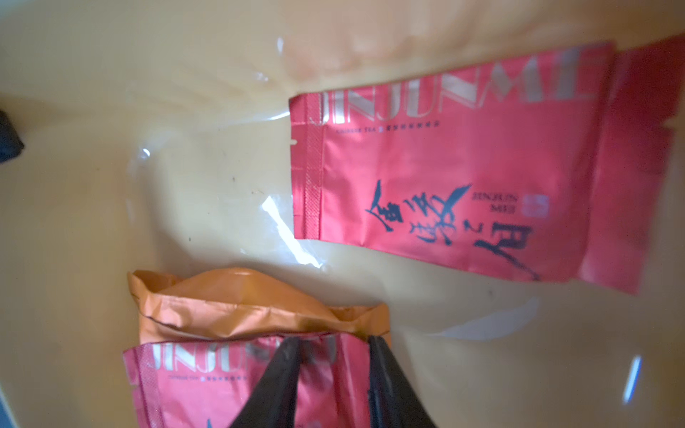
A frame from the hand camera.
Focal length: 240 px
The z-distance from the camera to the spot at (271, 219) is 4.3 in.
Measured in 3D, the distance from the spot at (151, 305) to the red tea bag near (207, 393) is 1.7 in.
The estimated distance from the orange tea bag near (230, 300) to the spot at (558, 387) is 5.0 in.
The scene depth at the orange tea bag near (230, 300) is 3.8 in.
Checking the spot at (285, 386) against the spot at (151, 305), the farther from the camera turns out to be the spot at (151, 305).
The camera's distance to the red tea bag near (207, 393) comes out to 3.7 in.
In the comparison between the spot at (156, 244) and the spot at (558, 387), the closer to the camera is the spot at (558, 387).
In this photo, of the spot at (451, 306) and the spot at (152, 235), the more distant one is the spot at (152, 235).
